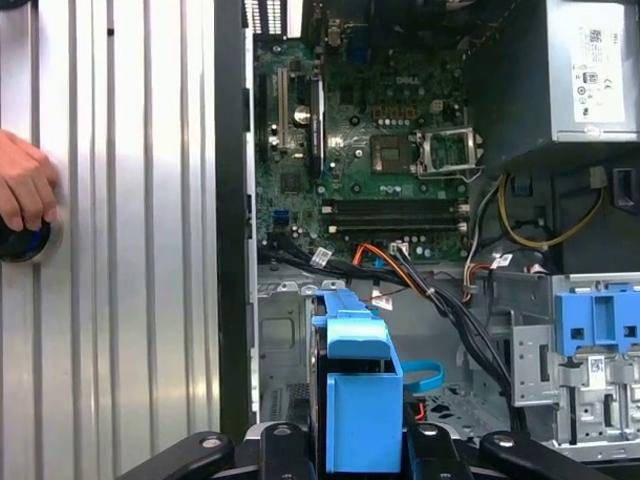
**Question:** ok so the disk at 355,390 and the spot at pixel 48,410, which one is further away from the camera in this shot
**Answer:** spot at pixel 48,410

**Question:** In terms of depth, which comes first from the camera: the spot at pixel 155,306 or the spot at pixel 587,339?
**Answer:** spot at pixel 587,339

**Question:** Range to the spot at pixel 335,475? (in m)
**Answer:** 0.110

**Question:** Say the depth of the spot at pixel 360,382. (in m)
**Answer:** 0.108

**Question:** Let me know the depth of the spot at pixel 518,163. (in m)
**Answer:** 0.405

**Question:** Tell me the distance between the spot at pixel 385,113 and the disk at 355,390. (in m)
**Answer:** 0.398

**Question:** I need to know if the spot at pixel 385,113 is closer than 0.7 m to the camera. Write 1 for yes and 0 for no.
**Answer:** 1

